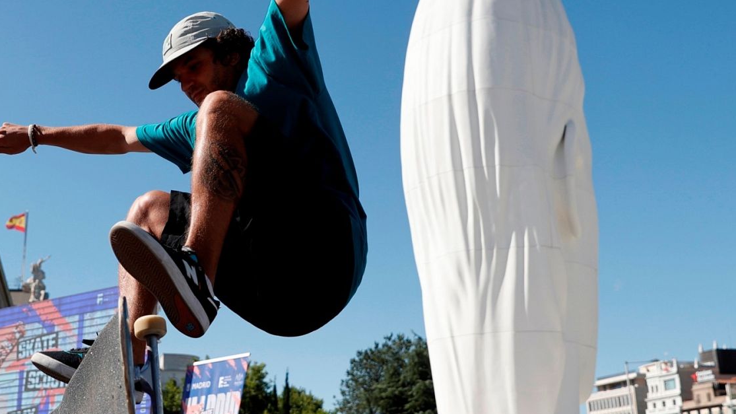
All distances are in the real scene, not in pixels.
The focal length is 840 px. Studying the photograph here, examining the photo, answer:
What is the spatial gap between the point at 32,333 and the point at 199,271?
10131 mm

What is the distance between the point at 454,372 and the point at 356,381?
1318 inches

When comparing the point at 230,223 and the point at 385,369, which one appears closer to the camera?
the point at 230,223

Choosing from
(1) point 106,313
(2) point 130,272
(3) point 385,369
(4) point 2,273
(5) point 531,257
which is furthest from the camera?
(4) point 2,273

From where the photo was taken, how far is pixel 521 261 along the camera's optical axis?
41.6 ft

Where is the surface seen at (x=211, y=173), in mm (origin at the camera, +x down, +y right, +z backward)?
(-86, -405, -2170)

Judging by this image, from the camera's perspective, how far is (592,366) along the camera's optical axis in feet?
44.2

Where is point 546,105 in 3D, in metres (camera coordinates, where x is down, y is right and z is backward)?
(-1.58, 2.79, -13.29)

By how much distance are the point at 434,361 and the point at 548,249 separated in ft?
8.36

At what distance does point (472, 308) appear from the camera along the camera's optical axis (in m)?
12.7

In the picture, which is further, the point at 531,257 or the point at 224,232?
the point at 531,257

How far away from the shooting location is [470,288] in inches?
504

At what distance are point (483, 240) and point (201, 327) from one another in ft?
35.7

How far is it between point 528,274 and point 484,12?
13.6 feet

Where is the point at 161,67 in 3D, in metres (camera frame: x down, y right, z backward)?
(-0.43, -0.63, -2.56)

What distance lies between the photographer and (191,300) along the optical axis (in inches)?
81.7

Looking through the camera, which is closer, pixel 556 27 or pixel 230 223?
pixel 230 223

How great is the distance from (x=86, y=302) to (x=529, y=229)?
6427 millimetres

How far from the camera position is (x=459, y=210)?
12908mm

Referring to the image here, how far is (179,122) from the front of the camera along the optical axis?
2907mm

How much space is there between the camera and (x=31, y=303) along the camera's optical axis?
1137 centimetres

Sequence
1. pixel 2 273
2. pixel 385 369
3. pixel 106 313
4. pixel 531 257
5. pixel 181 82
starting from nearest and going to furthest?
1. pixel 181 82
2. pixel 106 313
3. pixel 531 257
4. pixel 385 369
5. pixel 2 273

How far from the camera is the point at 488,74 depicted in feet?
42.6
